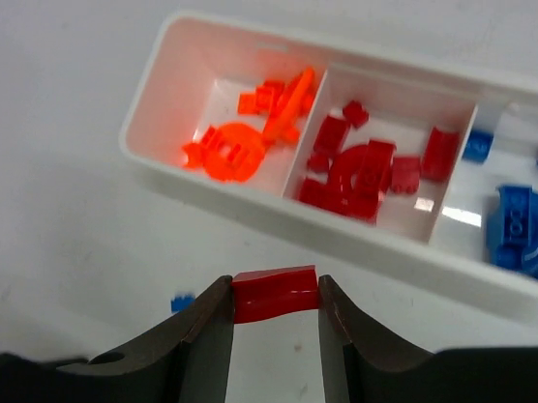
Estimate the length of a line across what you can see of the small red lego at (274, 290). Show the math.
Real size ≈ 1.7 cm
Edge pixels: (272, 270), (277, 316)
Apparent size = √((277 − 272)² + (316 − 270)²) = 46 px
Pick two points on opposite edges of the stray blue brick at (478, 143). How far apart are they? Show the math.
Real size ≈ 1.9 cm
Edge pixels: (473, 161), (482, 131)
Apparent size = √((482 − 473)² + (161 − 131)²) = 31 px
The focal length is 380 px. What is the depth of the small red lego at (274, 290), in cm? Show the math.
Depth = focal length × real size ÷ apparent size = 380 × 1.7 ÷ 46 = 14.0 cm
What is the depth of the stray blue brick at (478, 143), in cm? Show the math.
Depth = focal length × real size ÷ apparent size = 380 × 1.9 ÷ 31 = 23.3 cm
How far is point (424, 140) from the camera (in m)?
0.244
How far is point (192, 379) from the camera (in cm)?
8.1
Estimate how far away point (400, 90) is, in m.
0.218
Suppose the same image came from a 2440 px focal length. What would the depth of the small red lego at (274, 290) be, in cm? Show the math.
Depth = focal length × real size ÷ apparent size = 2440 × 1.7 ÷ 46 = 90.2 cm
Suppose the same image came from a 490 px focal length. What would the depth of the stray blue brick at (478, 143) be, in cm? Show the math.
Depth = focal length × real size ÷ apparent size = 490 × 1.9 ÷ 31 = 30.0 cm
